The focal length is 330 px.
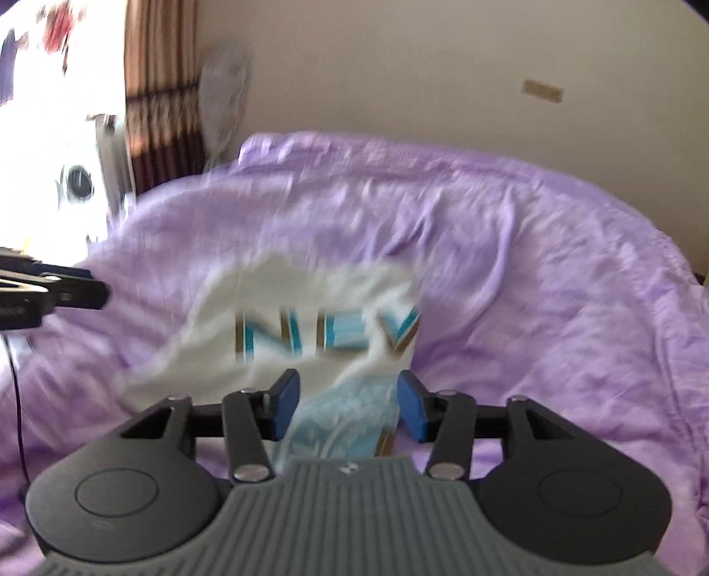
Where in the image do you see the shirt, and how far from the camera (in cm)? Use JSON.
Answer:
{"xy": [306, 310], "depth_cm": 39.6}

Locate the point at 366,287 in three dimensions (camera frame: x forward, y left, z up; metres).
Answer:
(0.431, -0.022, 0.013)

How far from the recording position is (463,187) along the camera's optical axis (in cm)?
86.9

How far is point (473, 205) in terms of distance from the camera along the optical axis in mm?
744

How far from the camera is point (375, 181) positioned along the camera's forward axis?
82.6 cm

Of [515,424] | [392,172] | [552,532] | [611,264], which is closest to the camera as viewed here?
[552,532]

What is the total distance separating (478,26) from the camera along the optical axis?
4.417ft

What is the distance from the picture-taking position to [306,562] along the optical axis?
3.6cm

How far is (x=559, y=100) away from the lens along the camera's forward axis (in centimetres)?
145.0

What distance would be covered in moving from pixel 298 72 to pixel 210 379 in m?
2.091

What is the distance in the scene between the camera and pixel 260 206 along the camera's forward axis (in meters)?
0.667

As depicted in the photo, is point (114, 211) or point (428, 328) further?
point (114, 211)

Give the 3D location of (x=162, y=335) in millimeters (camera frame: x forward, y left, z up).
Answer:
(344, 218, -44)

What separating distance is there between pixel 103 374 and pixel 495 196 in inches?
36.30

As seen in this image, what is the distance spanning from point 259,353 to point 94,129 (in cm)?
215.9

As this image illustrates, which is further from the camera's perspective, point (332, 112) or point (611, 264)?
point (332, 112)

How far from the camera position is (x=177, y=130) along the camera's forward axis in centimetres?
157.4

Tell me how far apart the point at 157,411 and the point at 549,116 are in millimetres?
2240
